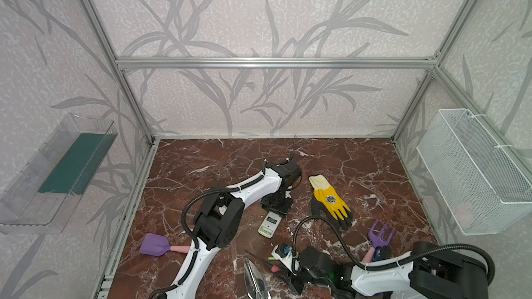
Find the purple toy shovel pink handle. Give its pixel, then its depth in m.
(152, 244), 0.895 m
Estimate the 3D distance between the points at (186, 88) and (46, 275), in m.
0.77
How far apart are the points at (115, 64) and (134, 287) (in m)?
0.78
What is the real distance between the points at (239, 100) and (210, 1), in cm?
39.8
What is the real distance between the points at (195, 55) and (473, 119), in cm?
95.2
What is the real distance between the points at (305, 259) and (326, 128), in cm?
74.7
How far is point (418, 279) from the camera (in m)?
0.46
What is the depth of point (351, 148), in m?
1.21
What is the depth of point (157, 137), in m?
1.28
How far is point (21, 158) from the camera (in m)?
0.62
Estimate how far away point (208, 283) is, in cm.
83.1
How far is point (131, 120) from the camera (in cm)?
113.3
